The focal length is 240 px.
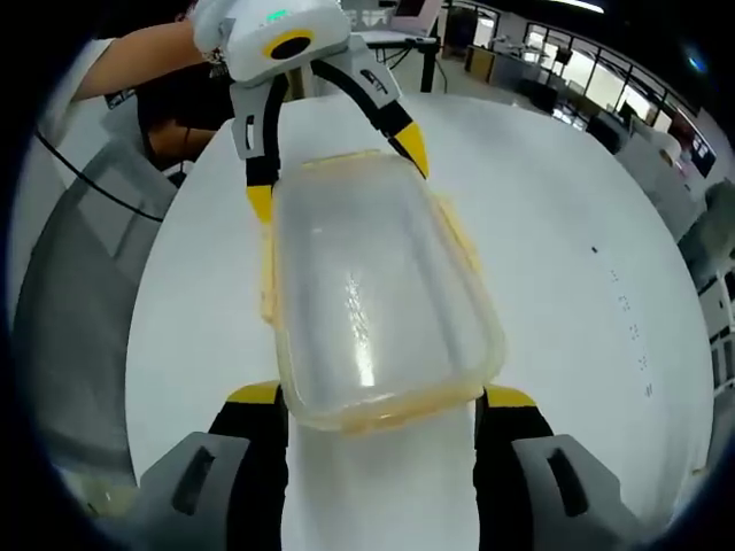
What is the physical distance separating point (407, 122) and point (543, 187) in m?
0.26

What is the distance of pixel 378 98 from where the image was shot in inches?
5.47

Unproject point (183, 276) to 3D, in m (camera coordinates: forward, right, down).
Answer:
(0.200, -0.208, -0.004)

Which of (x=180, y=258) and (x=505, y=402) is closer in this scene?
(x=505, y=402)

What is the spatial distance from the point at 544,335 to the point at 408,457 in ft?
0.50

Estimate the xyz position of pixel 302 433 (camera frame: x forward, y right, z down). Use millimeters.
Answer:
(140, -52, 108)

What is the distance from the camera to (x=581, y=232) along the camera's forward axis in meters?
0.24

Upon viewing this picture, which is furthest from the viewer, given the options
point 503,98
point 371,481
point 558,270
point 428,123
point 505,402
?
point 503,98

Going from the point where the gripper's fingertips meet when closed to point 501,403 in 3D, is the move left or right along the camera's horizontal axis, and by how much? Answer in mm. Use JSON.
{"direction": "right", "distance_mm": 38}

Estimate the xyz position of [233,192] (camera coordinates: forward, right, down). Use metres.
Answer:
(0.261, -0.186, -0.113)

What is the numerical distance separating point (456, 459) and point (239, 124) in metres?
0.28

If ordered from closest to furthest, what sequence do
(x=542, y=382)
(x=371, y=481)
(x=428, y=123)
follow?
(x=371, y=481) → (x=542, y=382) → (x=428, y=123)

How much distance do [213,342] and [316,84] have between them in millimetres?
2071

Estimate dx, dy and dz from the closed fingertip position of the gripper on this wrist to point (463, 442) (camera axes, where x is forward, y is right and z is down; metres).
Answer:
(0.009, 0.050, 0.061)

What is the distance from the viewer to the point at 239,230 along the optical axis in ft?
0.75

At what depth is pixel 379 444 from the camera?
0.14m

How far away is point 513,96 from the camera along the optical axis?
109.27 inches

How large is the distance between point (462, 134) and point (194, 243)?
42.4 cm

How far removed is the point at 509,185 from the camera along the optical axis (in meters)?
0.27

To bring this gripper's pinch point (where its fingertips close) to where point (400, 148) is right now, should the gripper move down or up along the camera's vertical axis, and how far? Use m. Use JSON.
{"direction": "up", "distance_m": 0.153}

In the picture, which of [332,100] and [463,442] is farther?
[332,100]

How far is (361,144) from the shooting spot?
1.011 ft

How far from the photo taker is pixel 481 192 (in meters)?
0.26

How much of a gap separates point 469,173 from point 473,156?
52 mm

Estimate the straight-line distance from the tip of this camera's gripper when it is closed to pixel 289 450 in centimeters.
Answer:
9.8

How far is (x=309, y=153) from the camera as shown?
11.72 inches
